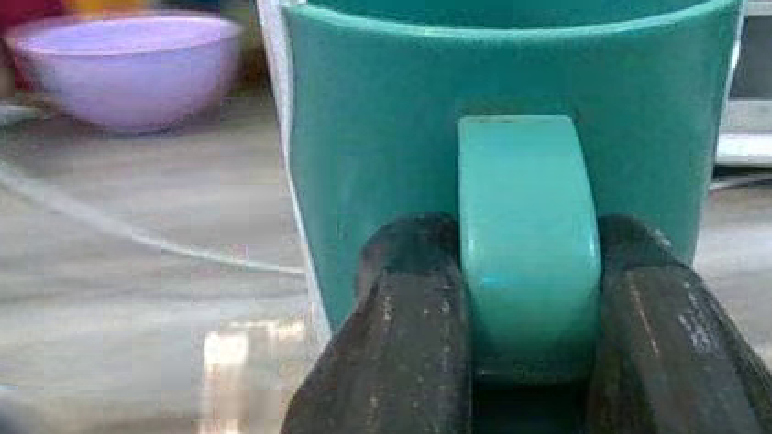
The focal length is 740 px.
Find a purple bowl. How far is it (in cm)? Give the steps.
Pixel: (131, 74)
Opposite edges: (35, 77), (235, 69)
Size in pixels = √((235 - 35)² + (77 - 69)²) = 200 px
Real size ≈ 12.9 cm
Depth = focal length × real size / size in pixels = 740 × 12.9 / 200 = 47.7 cm
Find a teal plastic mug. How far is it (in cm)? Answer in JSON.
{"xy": [518, 79], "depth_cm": 9.2}
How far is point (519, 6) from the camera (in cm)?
17.0
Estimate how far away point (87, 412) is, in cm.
23.9
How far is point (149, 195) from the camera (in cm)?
41.1
